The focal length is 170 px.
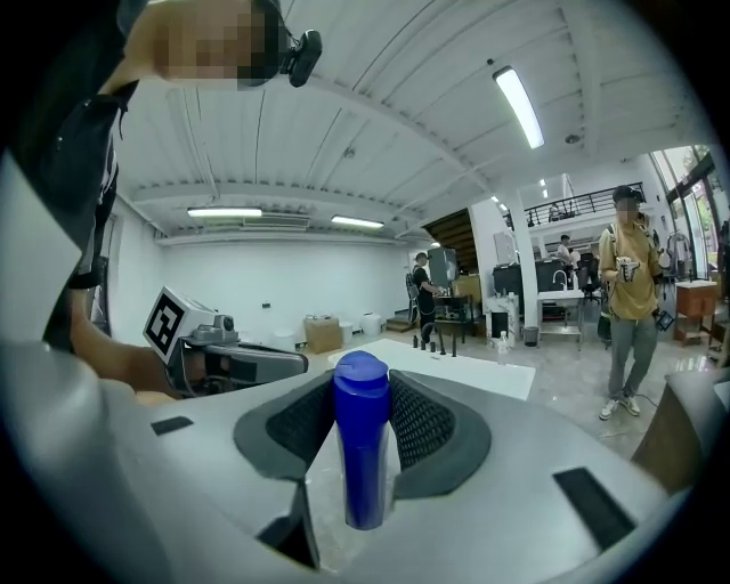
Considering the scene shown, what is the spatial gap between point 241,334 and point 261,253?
1.808m

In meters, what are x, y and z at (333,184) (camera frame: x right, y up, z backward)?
(-0.500, 1.710, -2.503)

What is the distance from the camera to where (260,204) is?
8.759 ft

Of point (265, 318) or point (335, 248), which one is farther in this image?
point (335, 248)

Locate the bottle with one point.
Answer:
(361, 456)

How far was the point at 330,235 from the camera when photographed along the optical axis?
12.980ft

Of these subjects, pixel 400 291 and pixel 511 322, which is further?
pixel 400 291

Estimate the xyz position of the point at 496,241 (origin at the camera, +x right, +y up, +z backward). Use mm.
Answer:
(3269, 1219, -3589)

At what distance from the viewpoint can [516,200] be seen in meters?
2.182

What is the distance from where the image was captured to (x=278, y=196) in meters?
2.262

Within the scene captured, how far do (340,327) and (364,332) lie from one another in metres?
0.890

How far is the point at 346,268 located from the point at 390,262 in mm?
1579

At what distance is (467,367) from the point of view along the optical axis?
3.426ft

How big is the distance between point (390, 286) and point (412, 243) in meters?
1.784

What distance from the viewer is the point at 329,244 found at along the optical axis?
14.373ft

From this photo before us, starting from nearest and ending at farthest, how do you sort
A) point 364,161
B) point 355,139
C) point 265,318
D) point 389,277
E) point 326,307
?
point 355,139 < point 364,161 < point 265,318 < point 326,307 < point 389,277

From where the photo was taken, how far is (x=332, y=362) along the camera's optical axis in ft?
4.819

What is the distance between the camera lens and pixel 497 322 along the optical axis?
7.721 ft
